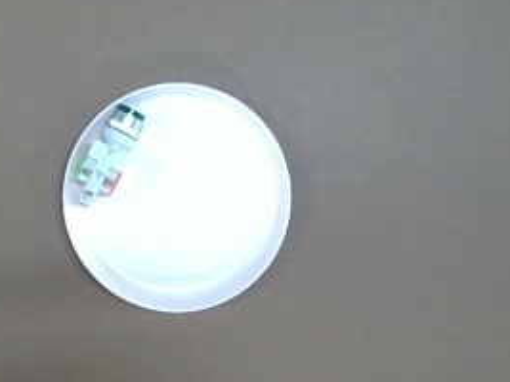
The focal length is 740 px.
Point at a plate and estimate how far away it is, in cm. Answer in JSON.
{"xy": [191, 226], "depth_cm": 61.2}
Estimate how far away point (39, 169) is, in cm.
60.9
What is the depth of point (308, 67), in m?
0.602
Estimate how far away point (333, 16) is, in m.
0.597
